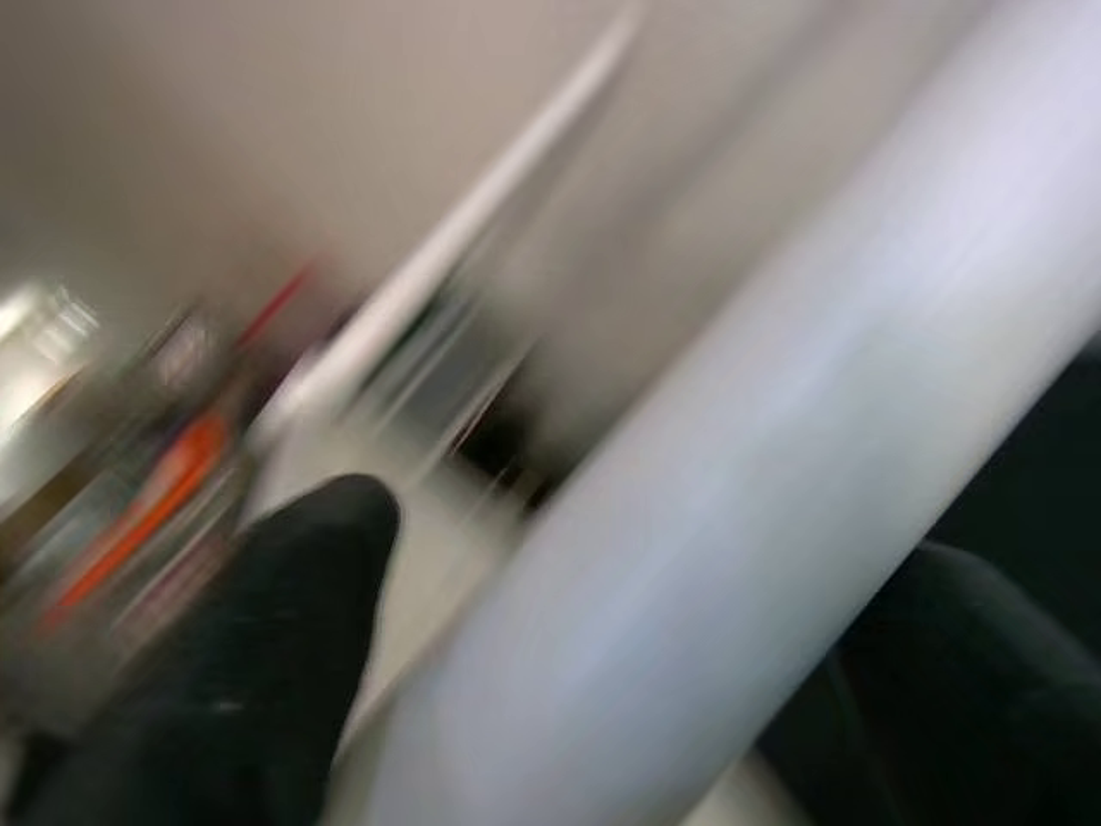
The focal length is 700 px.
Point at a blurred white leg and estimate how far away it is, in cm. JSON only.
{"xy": [775, 467], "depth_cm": 7.0}
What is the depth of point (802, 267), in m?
0.078
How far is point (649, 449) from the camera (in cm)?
7.7
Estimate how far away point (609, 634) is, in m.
0.072
